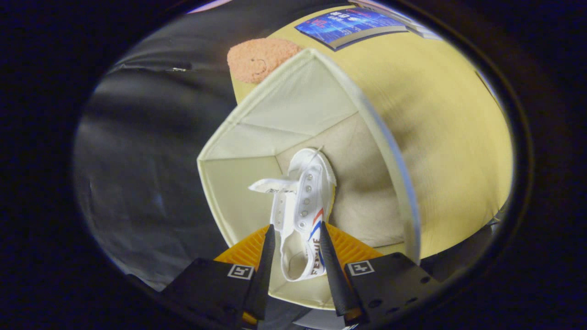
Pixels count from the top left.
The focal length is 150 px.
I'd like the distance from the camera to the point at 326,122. ~19.8 centimetres
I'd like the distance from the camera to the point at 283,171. ~29.1 centimetres
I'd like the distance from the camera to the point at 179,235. ~26.4 centimetres
